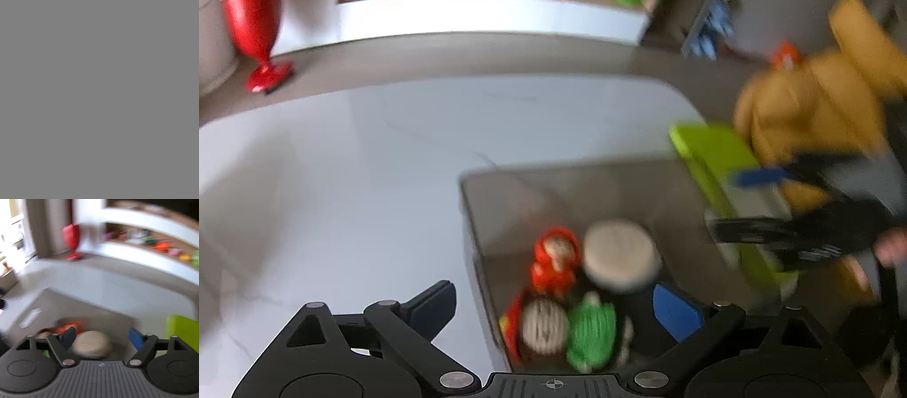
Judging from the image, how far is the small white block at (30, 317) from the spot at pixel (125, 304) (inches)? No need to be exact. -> 16 inches
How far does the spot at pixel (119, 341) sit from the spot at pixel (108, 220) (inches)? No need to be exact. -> 66 inches
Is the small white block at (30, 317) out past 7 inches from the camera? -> Yes
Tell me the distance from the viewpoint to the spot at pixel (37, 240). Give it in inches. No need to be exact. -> 62 inches
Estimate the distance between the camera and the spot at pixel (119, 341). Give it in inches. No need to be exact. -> 14 inches
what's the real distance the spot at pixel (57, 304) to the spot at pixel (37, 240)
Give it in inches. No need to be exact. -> 68 inches
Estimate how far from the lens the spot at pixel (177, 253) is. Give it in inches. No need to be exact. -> 54 inches
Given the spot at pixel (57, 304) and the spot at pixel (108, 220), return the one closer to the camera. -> The spot at pixel (57, 304)
